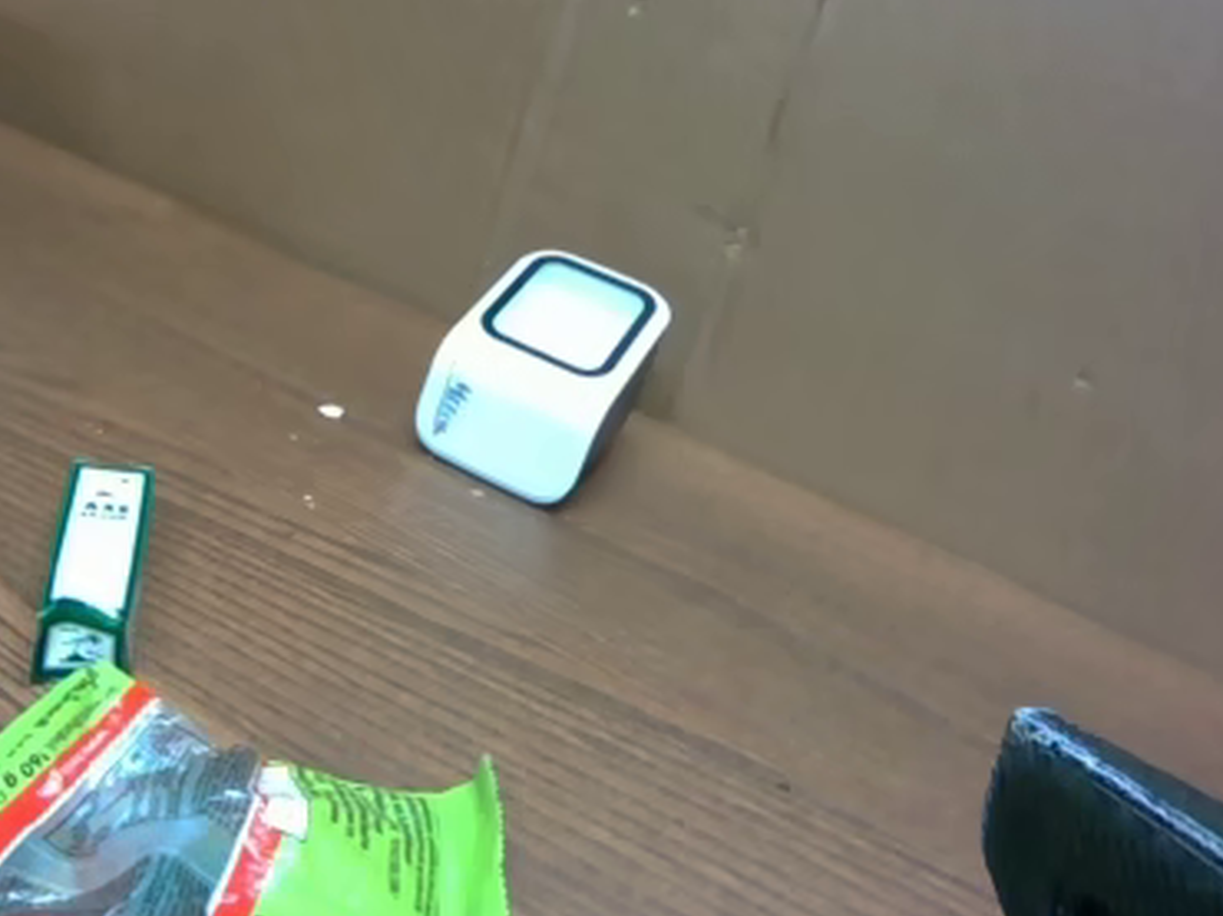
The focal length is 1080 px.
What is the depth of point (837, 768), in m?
0.41
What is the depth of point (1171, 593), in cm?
55.3
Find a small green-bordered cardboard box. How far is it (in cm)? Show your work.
Location: (100, 530)
Edge pixels: (52, 569), (137, 581)
Span in pixels = √((137 - 52)² + (581 - 569)²) = 86 px
Real span ≈ 2.7 cm
Distance from the camera = focal length × real span / span in pixels = 1080 × 2.7 / 86 = 33.9 cm
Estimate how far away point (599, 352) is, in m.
0.53
